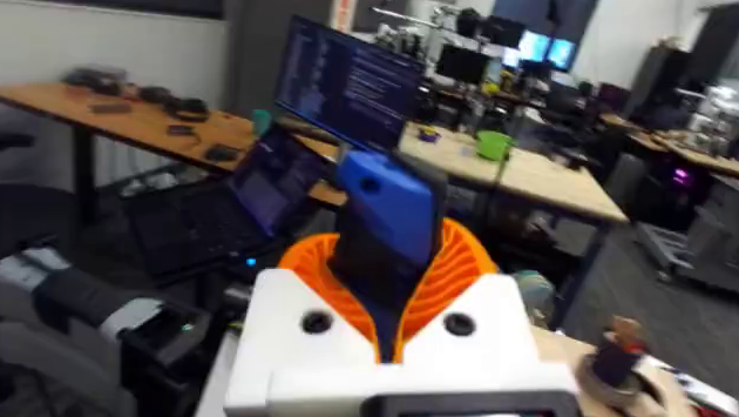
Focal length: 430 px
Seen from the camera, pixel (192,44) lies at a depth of 2.97 meters.
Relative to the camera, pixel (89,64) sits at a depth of 2.28 meters.
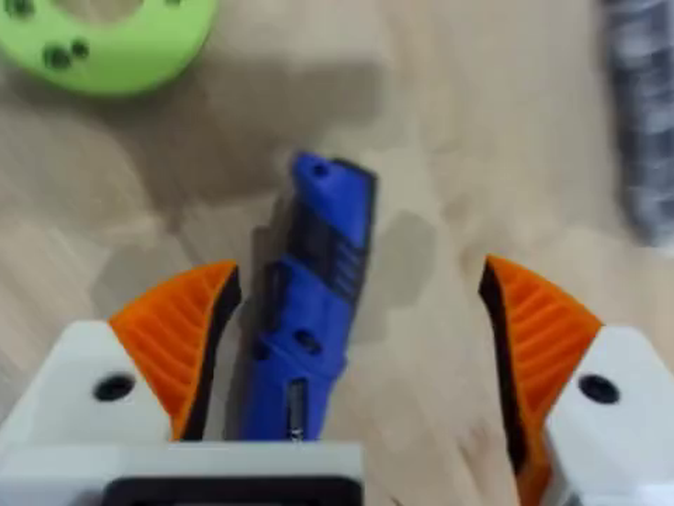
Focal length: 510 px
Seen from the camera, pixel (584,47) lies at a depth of 0.30 meters.
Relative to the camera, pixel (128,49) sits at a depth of 0.20 meters.
